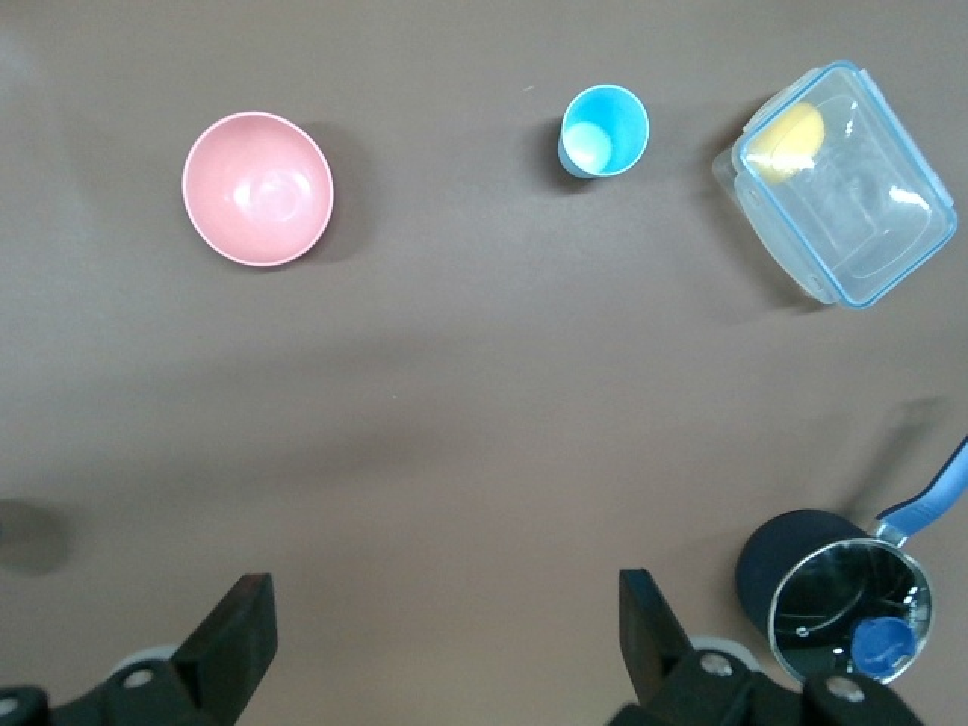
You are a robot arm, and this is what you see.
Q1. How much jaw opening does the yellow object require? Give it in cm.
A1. 5.5

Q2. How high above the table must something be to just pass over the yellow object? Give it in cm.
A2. 6.8

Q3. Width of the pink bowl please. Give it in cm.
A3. 12.9

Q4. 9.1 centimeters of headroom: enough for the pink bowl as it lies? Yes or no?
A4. yes

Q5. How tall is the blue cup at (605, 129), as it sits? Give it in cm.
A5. 6.3

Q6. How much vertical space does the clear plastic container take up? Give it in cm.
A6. 7.4

